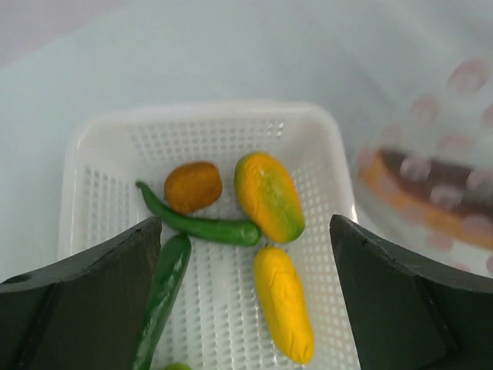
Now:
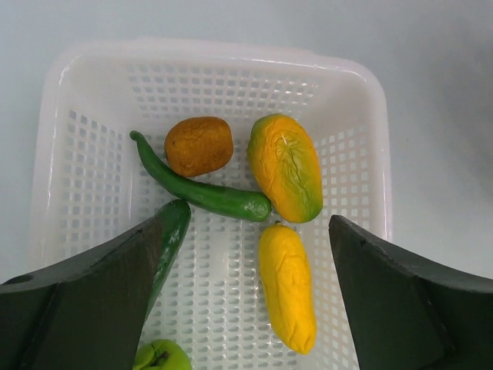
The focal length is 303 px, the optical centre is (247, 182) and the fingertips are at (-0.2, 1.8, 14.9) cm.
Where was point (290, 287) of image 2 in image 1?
[283, 300]
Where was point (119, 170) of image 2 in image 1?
[128, 214]
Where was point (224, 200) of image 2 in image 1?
[218, 230]
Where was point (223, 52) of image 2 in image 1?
[202, 110]
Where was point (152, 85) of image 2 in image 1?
[150, 142]
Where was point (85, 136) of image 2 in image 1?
[98, 188]
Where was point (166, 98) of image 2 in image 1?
[162, 150]
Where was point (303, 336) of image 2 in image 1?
[301, 346]
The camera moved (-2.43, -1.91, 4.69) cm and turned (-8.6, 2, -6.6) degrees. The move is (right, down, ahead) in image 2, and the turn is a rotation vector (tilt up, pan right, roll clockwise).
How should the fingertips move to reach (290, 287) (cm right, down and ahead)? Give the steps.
Match in image 1: (283, 300)
Lens distortion: small
Corrected for the turn = (283, 300) rotated by (8.6, -2, 6.6) degrees = (260, 253)
Shift in y = 253 - 287 = -34 px
Pixels from centre = 253 - 182 = 71 px
Depth = (focal length * move down - pixels from centre * move ahead) / shift = (303 * (-1.91) - 71 * 4.69) / (-34) = (-578.73 - 332.99) / (-34) = -911.72 / (-34) = 26.8 cm
Right of the camera = (x - centre x) * depth / focal length = (290 - 247) * 26.8 / 303 = 3.8 cm
Down from the camera = (y - centre y) * depth / focal length = (287 - 182) * 26.8 / 303 = 9.3 cm
Offset = (right, down, depth) - fingertips = (3.8, 9.3, 26.8) - (-0.2, 1.8, 14.9) = (4.0, 7.5, 11.9) cm
Between the fingers? no
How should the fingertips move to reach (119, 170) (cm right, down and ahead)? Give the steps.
Match in image 1: (128, 214)
Lens distortion: small
Corrected for the turn = (128, 214) rotated by (8.6, -2, 6.6) degrees = (115, 154)
Shift in y = 154 - 170 = -16 px
Pixels from centre = 154 - 182 = -28 px
Depth = (focal length * move down - pixels from centre * move ahead) / shift = (303 * (-1.91) - (-28) * 4.69) / (-16) = (-578.73 - (-131.32)) / (-16) = -447.41 / (-16) = 28.0 cm
Right of the camera = (x - centre x) * depth / focal length = (119 - 247) * 28.0 / 303 = -11.8 cm
Down from the camera = (y - centre y) * depth / focal length = (170 - 182) * 28.0 / 303 = -1.1 cm
Offset = (right, down, depth) - fingertips = (-11.8, -1.1, 28.0) - (-0.2, 1.8, 14.9) = (-11.6, -2.9, 13.1) cm
Between the fingers? no
